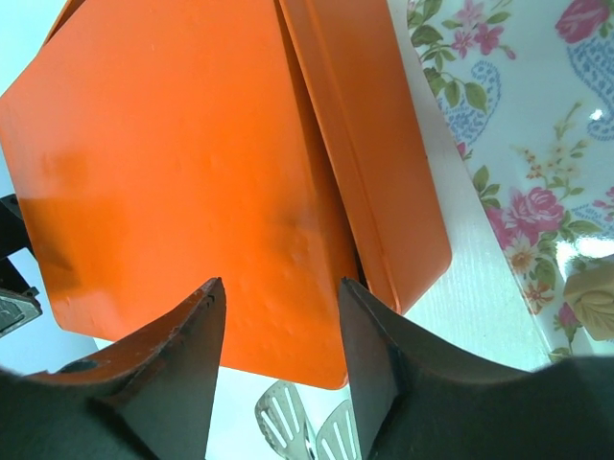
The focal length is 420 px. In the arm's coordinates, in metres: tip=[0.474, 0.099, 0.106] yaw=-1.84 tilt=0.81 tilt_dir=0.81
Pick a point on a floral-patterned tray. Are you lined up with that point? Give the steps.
Floral-patterned tray: pixel (558, 76)
Where the gripper would land, going straight down: (305, 268)
Error right in the picture ≈ 0.050 m
Error up in the picture ≈ 0.067 m
Picture right, in the arm's axes = (cos(yaw), sin(yaw)) = (cos(-1.84), sin(-1.84)) = (-0.266, -0.964)
Picture up, in the arm's axes = (-sin(yaw), cos(yaw)) = (0.964, -0.266)
Move = error right * picture right + error up * picture up = 0.050 * (-0.266, -0.964) + 0.067 * (0.964, -0.266) = (0.051, -0.066) m
Goal = tip + move = (0.474, 0.099) + (0.051, -0.066) = (0.525, 0.033) m
Length of the move = sqrt(0.051^2 + (-0.066)^2) = 0.083 m
Lined up (within 0.02 m)? 0.083 >= 0.02, so no
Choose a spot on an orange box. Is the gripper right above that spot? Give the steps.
Orange box: pixel (194, 177)
Where the gripper would land, going straight down: (305, 268)
Error right in the picture ≈ -0.066 m
Error up in the picture ≈ 0.019 m
Picture right, in the arm's axes = (cos(yaw), sin(yaw)) = (cos(-1.84), sin(-1.84)) = (-0.266, -0.964)
Picture up, in the arm's axes = (-sin(yaw), cos(yaw)) = (0.964, -0.266)
Move = error right * picture right + error up * picture up = -0.066 * (-0.266, -0.964) + 0.019 * (0.964, -0.266) = (0.036, 0.059) m
Goal = tip + move = (0.474, 0.099) + (0.036, 0.059) = (0.510, 0.158) m
Length of the move = sqrt(0.036^2 + 0.059^2) = 0.069 m
Lined up (within 0.02 m)? 0.069 >= 0.02, so no
